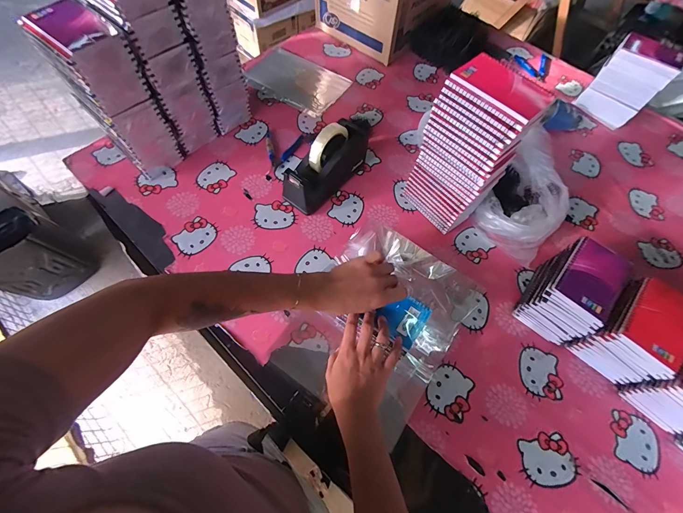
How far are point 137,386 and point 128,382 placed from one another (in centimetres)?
4.2

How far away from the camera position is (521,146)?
72.2 centimetres

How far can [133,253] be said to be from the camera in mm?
652

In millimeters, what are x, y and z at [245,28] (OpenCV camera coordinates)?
(-612, -1454, 2044)

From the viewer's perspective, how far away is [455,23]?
0.911m

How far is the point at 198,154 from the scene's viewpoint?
2.481 ft

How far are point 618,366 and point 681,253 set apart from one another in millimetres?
388

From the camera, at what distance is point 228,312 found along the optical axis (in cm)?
39.5

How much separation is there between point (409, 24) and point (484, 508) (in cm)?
111.7

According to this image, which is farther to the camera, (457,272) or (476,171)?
(457,272)

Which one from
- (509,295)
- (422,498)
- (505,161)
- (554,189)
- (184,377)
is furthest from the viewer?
(184,377)

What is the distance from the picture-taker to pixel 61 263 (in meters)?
1.371

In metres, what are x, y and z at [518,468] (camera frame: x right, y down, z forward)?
(0.274, 0.328, 0.496)

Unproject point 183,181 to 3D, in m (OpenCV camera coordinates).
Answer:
(-0.354, -0.167, 0.717)

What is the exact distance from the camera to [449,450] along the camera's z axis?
0.500 m

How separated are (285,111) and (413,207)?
1.398ft

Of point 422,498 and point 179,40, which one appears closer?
point 422,498

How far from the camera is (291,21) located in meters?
2.126

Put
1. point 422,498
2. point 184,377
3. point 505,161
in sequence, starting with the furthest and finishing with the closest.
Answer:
1. point 184,377
2. point 505,161
3. point 422,498

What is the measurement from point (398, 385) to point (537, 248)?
400 millimetres

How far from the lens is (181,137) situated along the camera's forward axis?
0.705 m

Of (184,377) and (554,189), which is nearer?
(554,189)

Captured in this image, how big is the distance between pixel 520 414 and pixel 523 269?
0.901 ft
